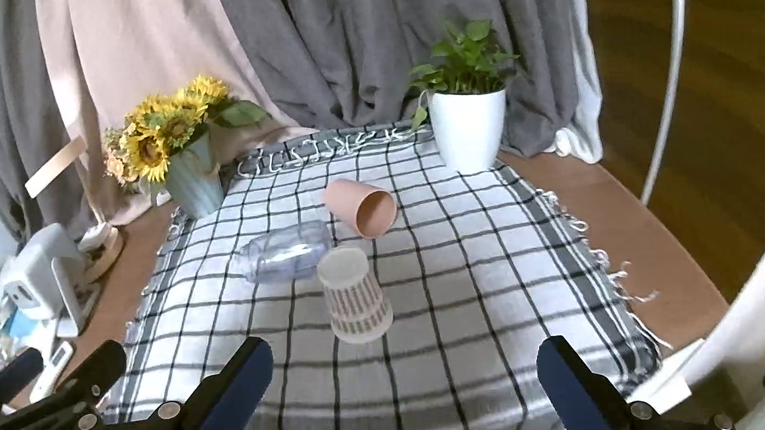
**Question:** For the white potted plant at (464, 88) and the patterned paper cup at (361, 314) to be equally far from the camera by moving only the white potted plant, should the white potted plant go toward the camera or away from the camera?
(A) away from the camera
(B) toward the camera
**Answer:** B

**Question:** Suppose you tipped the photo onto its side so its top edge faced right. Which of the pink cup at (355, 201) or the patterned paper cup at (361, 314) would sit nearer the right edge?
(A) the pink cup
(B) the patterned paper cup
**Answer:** A

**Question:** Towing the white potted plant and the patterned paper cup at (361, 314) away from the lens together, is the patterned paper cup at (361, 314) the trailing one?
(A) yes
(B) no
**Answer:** A

